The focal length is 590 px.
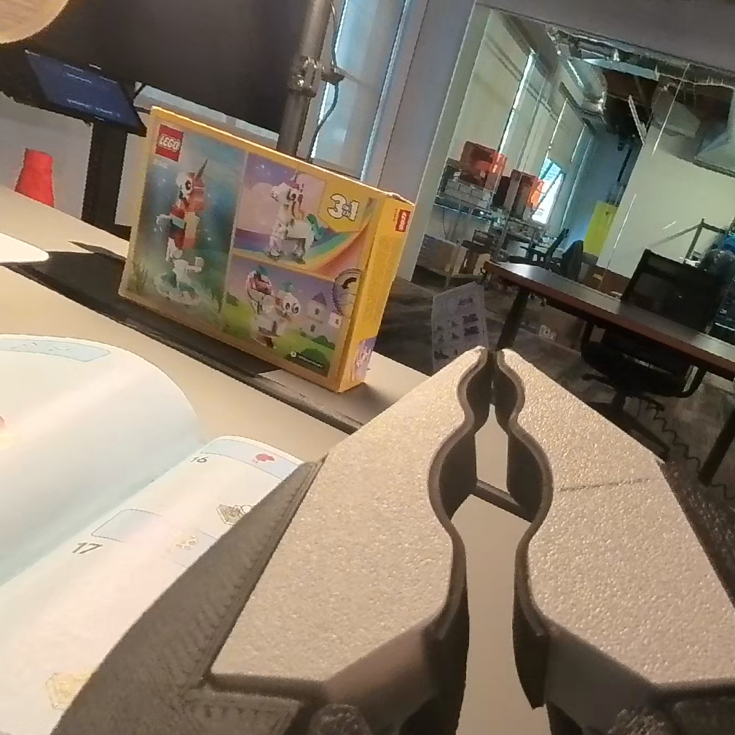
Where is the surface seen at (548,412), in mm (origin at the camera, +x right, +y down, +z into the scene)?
(35, 9, 103)

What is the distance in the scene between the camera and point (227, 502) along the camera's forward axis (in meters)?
0.263

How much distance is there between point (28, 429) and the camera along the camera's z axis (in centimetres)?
24.5

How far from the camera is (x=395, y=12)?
4970 millimetres

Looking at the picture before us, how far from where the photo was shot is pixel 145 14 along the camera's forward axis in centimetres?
171.9

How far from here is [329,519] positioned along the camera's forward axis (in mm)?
87

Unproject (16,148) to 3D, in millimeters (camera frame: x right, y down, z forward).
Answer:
(-1254, -798, 2645)

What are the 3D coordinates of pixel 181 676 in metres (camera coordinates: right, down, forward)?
(-0.019, 0.035, 0.069)

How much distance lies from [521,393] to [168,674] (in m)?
0.073

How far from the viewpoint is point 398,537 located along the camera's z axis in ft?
0.269

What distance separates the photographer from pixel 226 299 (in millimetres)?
464

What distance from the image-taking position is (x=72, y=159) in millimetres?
2936

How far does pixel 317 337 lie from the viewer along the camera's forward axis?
1.425ft
